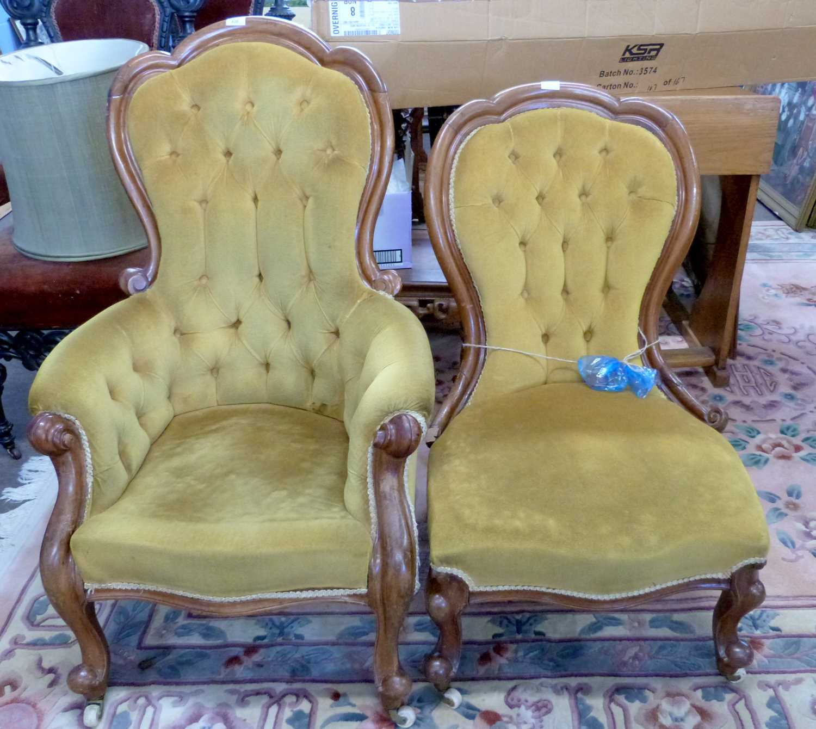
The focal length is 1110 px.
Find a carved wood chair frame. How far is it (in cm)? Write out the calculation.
Position in the image: (385, 443)
Endpoints: (228, 615), (263, 17)
Apparent span = sqrt((263 - 228)^2 + (615 - 17)^2) = 599 px
Actual span: about 91.9 cm
Distance from the camera = focal length * actual span / apparent span = 1110 * 91.9 / 599 = 170.3 cm
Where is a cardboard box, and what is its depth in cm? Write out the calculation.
Position in the image: (394, 223)
Endpoints: (391, 267), (400, 159)
Apparent span = sqrt((400 - 391)^2 + (267 - 159)^2) = 108 px
Actual span: about 24.1 cm
Distance from the camera = focal length * actual span / apparent span = 1110 * 24.1 / 108 = 247.7 cm
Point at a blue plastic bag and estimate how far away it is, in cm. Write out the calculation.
Position in the image: (616, 375)
Endpoints: (578, 366), (654, 383)
Apparent span = sqrt((654 - 578)^2 + (383 - 366)^2) = 78 px
Actual span: about 13.3 cm
Distance from the camera = focal length * actual span / apparent span = 1110 * 13.3 / 78 = 189.3 cm
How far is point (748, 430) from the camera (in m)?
2.391
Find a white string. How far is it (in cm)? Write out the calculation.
Position in the image: (563, 359)
Endpoints: (463, 346), (657, 343)
Apparent span = sqrt((657 - 463)^2 + (346 - 343)^2) = 194 px
Actual span: about 33.7 cm
Distance from the camera = focal length * actual span / apparent span = 1110 * 33.7 / 194 = 192.8 cm
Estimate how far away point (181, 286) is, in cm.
189.8
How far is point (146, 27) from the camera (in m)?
2.679
